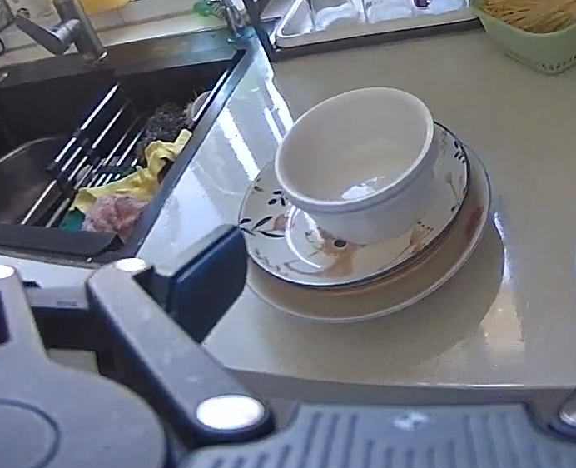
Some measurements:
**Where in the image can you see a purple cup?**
I can't answer that: there isn't a purple cup in the photo.

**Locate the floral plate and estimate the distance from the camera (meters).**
(287, 229), 0.495 m

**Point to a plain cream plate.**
(371, 296)

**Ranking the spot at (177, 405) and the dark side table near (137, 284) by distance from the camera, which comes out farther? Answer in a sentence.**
I can't tell, because I don't see any dark side table.

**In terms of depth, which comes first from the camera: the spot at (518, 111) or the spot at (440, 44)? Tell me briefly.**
Going with the spot at (518, 111).

